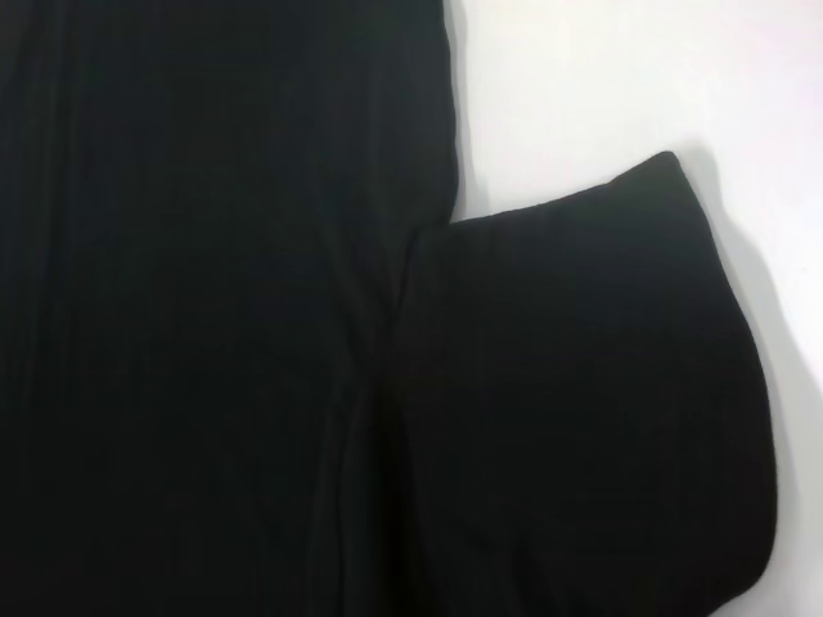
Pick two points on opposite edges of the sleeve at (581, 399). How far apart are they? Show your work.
Real span: about 11.0 cm
Opposite edges: (391, 427), (763, 374)
Span in the image = sqrt((763 - 391)^2 + (427 - 374)^2) = 376 px
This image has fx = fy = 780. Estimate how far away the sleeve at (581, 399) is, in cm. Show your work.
Depth = focal length * real span / span in the image = 780 * 11.0 / 376 = 22.8 cm
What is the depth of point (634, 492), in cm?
20.2
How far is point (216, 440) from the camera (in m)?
0.291
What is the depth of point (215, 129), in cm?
35.4
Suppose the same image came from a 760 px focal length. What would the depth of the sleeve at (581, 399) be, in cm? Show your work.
Depth = focal length * real span / span in the image = 760 * 11.0 / 376 = 22.2 cm
